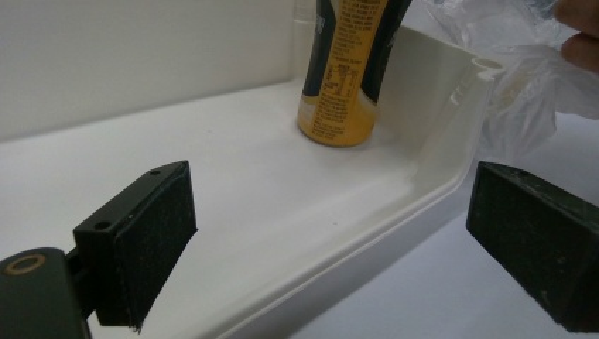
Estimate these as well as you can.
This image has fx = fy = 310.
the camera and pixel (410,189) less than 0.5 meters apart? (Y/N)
Y
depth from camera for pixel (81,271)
6.2 centimeters
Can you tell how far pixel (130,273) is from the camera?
6.5 centimeters
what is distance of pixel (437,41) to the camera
19.6 centimeters
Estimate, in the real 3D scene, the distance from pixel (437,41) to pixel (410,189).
9.8 centimeters
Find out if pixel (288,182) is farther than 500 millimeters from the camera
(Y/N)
N
